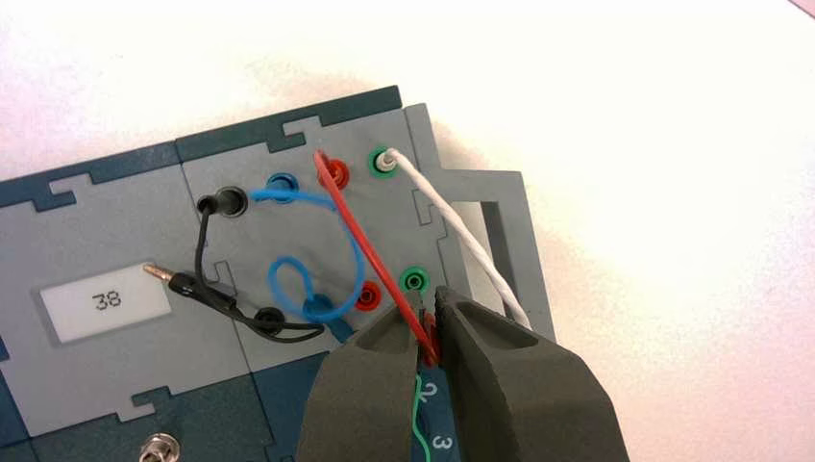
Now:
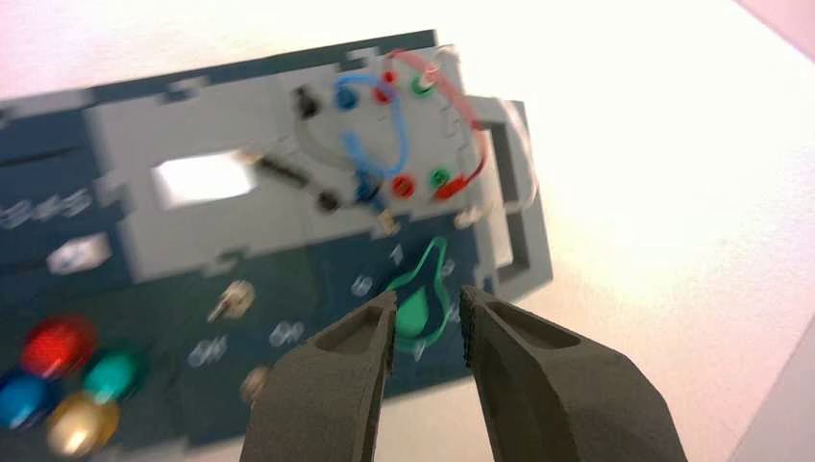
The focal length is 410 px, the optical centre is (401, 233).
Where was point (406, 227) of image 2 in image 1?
hidden
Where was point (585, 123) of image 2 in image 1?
[602, 162]
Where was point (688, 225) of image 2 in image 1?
[728, 275]
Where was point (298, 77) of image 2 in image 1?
[215, 164]
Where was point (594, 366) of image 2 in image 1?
on the gripper
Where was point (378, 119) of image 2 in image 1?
[327, 211]
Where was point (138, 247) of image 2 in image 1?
[26, 395]
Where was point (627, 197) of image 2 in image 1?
[653, 248]
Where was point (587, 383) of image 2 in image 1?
on the gripper
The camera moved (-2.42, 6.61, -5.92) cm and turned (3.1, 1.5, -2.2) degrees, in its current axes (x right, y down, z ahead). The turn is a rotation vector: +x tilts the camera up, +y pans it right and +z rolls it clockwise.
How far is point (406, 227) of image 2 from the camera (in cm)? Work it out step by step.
Match in image 1: hidden, so can't triangulate
Depth by eye ≈ 25.0 cm
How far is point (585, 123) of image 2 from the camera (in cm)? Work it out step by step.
Match in image 1: (602, 162)
Lens distortion: small
Without the rotation = (602, 162) rotated by (-3.1, -1.5, 2.2) degrees = (590, 193)
Parallax in y = 193 − 123 = 70 px
Pixels from centre = 193 − 233 = -40 px
Depth = (focal length × move down − pixels from centre × move ahead) ÷ parallax = (410 × 6.61 − (-40) × (-5.92)) ÷ 70 = (2710.1 − 236.8) ÷ 70 = 2473.3 ÷ 70 = 35.3 cm
